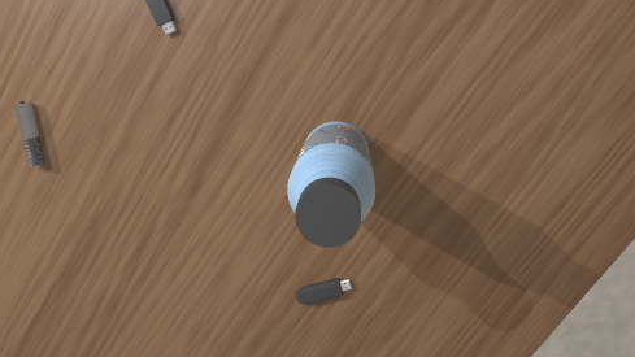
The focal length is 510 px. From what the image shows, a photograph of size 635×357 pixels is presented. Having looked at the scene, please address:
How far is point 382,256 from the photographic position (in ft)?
1.237

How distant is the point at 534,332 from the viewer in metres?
0.386

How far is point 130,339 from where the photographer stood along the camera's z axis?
16.07 inches

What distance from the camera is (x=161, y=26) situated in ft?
1.117

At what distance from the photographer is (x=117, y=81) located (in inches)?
14.00

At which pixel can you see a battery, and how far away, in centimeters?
(29, 134), 35.9 centimeters

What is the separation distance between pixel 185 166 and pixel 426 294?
0.663 ft

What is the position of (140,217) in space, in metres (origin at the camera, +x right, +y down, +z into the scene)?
(-0.131, 0.029, 0.381)

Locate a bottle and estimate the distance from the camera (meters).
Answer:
(333, 184), 0.226 meters

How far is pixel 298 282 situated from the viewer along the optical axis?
1.269ft

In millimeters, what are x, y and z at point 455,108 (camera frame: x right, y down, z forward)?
(95, -48, 346)

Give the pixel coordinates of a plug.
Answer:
(322, 291)

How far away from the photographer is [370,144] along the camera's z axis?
1.168ft

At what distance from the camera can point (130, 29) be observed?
1.135ft

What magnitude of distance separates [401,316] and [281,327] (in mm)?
94

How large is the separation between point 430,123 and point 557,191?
0.104 metres

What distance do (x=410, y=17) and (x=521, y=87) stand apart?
89 mm
